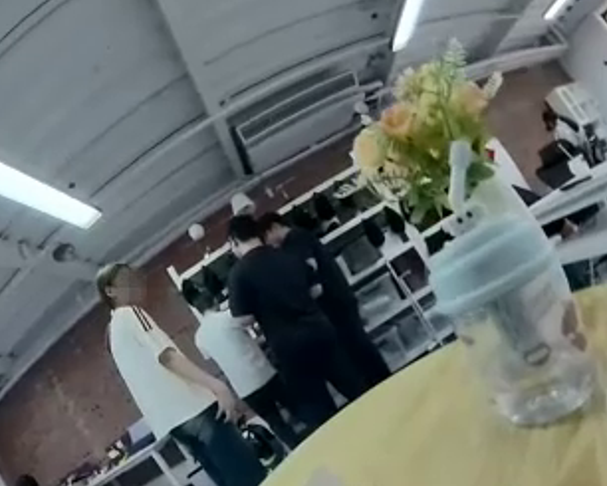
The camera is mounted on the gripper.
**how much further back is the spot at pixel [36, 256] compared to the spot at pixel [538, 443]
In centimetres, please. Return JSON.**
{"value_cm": 205}

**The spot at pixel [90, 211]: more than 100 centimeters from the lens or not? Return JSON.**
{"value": true}

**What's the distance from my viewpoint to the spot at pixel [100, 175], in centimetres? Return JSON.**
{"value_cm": 240}

